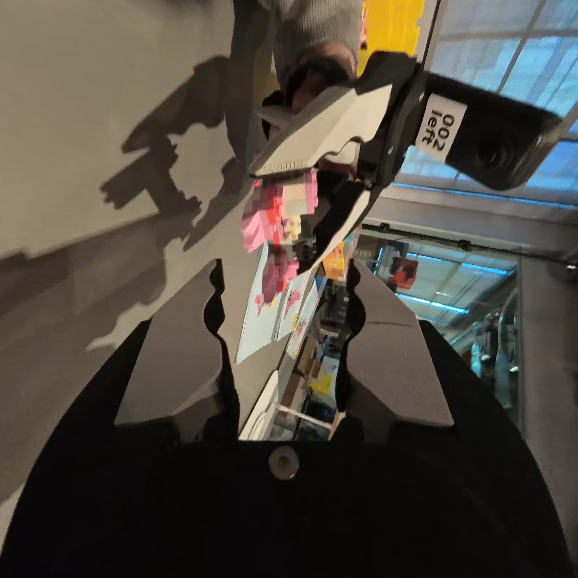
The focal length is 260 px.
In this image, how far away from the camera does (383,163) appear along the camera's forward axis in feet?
0.593

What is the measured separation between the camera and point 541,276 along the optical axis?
9.748ft

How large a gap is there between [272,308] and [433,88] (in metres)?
0.341

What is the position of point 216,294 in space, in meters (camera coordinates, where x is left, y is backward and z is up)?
(0.029, -0.103, -0.002)

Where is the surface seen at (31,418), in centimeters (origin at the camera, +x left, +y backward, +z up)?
(13.8, -13.8, -6.9)

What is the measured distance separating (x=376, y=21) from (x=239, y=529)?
642mm

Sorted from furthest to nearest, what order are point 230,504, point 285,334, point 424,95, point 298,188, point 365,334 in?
1. point 285,334
2. point 424,95
3. point 298,188
4. point 365,334
5. point 230,504

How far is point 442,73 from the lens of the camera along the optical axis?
237.0 centimetres

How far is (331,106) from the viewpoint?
11.4 centimetres

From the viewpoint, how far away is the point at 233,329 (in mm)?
327

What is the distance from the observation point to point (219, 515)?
0.044 metres

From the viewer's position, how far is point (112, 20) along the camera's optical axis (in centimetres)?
12.2

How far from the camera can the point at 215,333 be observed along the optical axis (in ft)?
0.346

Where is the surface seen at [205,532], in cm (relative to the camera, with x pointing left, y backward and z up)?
(1.4, -4.3, -3.9)

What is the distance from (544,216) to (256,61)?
4.234 meters

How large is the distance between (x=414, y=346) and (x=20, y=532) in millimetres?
96

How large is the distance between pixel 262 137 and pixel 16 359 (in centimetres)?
26.7

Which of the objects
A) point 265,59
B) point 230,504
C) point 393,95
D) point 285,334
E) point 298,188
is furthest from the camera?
point 285,334

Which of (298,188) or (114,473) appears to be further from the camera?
(298,188)

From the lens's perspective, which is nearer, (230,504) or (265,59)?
(230,504)

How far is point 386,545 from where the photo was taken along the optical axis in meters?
0.042

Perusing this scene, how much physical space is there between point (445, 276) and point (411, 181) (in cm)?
215.7
